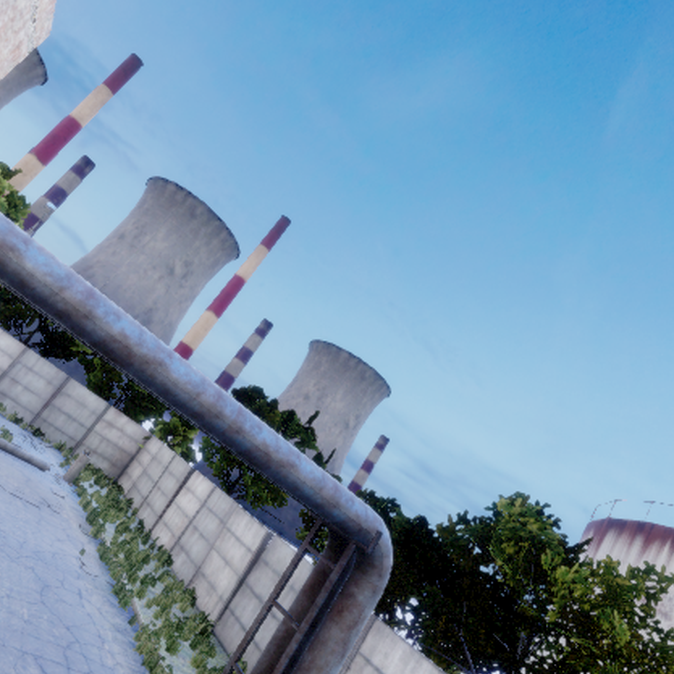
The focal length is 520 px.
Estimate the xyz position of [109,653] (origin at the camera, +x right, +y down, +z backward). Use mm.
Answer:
(-5010, 6906, -10819)

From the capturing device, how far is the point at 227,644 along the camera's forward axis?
1626 cm

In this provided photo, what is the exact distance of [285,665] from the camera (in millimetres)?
7501

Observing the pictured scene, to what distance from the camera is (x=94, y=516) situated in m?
19.0

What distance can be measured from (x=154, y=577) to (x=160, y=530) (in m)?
6.44

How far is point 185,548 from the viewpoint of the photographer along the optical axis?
2146 cm

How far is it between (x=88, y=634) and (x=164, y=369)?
852 centimetres

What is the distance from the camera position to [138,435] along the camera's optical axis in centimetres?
3215

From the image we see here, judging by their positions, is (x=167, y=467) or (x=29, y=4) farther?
(x=167, y=467)

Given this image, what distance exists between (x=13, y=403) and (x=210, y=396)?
2766 cm

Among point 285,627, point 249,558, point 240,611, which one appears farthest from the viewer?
point 249,558

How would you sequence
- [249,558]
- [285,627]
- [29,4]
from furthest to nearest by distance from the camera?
[249,558] > [29,4] > [285,627]

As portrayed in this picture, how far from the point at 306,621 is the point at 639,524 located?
8102 cm

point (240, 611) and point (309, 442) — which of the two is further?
point (309, 442)

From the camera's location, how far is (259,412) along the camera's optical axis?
88.9ft

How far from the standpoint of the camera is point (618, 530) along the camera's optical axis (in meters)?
76.9

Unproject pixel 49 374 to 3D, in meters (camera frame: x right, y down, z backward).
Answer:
(-17.20, 2.22, -29.32)

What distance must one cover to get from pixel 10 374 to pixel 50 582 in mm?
20263

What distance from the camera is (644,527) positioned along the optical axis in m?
73.2

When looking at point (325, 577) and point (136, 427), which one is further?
point (136, 427)

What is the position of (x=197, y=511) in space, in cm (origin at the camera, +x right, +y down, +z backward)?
(-633, 782, -2262)

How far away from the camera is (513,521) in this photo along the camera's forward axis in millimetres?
14586

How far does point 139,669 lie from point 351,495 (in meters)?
7.44
